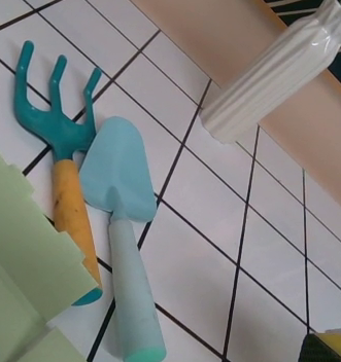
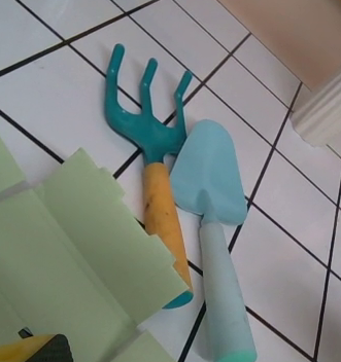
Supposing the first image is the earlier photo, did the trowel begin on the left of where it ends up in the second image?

yes

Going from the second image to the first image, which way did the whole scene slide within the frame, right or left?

left

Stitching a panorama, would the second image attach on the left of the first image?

yes

